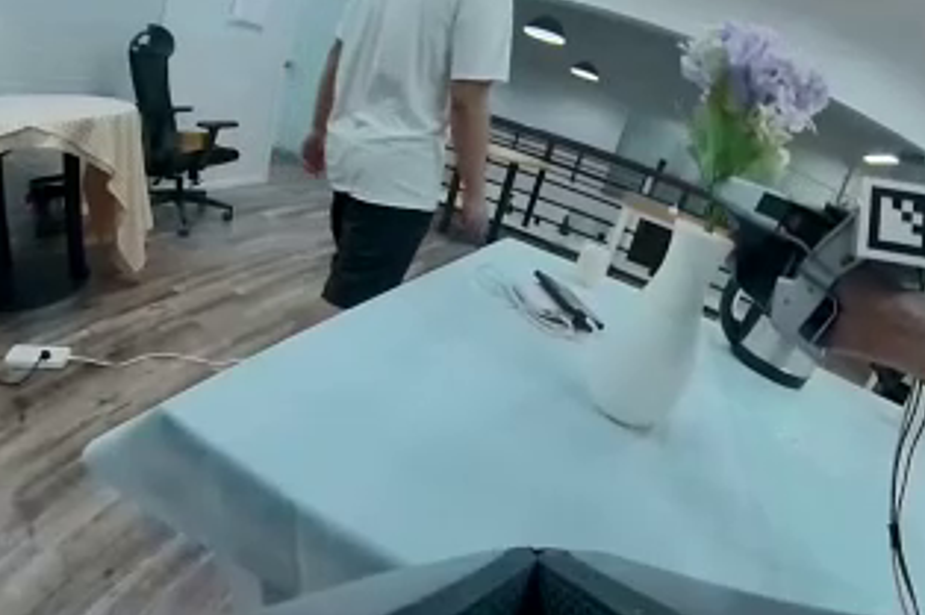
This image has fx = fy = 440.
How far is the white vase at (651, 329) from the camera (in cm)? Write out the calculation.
Physical size ~ 20.0 cm
Edge pixels: (613, 419), (697, 224)
Apparent size = sqrt((697 - 613)**2 + (419 - 224)**2) = 212 px
Depth = focal length * physical size / apparent size = 440 * 20.0 / 212 = 41.5 cm
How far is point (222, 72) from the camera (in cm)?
247.4
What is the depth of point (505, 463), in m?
0.335
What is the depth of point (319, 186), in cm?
368.3
